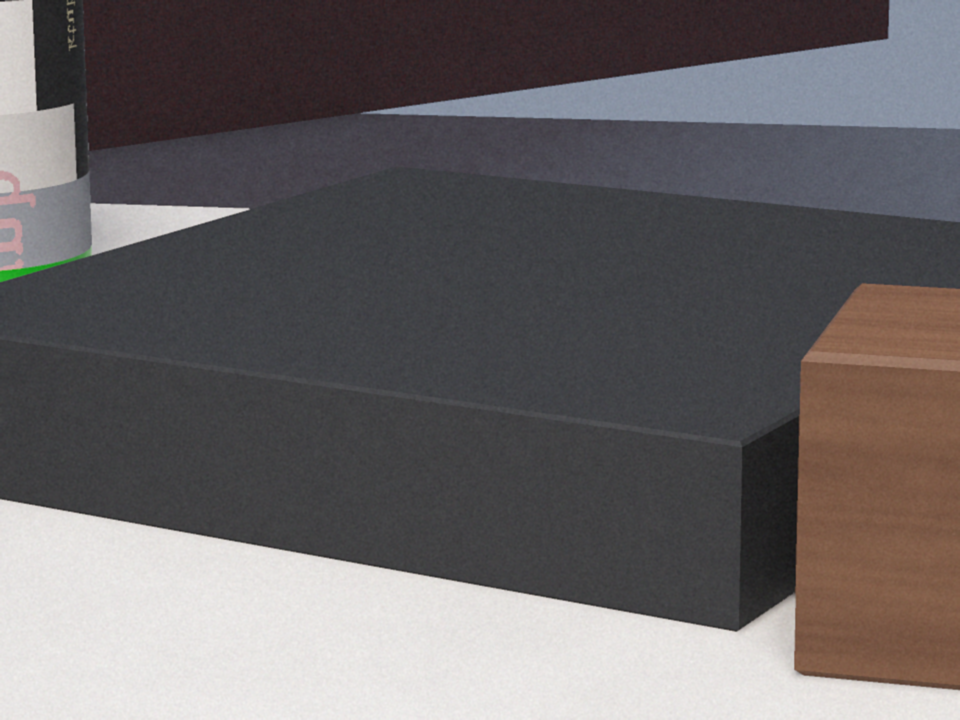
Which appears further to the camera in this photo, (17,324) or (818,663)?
(17,324)

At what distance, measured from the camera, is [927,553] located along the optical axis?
485 mm

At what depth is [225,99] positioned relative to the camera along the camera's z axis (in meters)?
5.166

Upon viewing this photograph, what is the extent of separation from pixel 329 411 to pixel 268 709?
0.087 m

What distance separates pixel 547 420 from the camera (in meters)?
0.530

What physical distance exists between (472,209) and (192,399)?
0.169 m

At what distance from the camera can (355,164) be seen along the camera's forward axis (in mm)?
4846

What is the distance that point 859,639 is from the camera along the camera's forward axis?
49.2 cm

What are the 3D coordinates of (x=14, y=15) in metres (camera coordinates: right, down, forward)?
(-0.120, -0.089, 0.742)

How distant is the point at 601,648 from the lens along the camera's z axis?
0.512m

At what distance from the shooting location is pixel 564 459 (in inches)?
20.87

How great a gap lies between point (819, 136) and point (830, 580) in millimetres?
4664

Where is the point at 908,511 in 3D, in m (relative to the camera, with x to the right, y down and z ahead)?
(0.072, 0.026, 0.484)

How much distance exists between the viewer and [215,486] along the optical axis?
1.879ft

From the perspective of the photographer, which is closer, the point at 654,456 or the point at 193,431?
the point at 654,456

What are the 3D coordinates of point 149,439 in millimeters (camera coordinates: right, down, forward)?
(-67, 16, 579)

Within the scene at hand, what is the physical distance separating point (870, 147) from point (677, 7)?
1.017 m

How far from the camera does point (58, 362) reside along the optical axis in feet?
1.925

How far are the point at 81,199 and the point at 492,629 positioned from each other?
0.289 meters

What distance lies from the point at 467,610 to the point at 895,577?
0.086 meters
